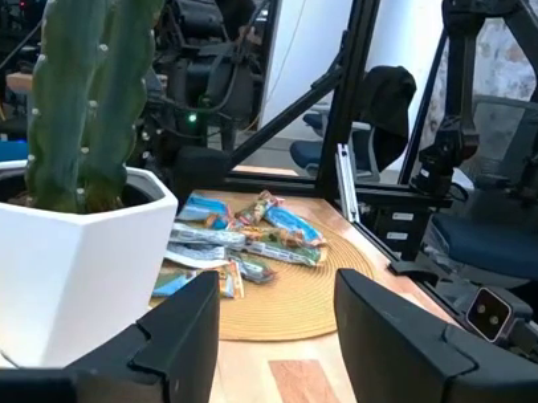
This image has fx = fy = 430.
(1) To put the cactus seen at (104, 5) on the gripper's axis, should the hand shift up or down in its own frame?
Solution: Up.
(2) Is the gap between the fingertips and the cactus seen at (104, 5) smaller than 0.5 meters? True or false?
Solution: True.
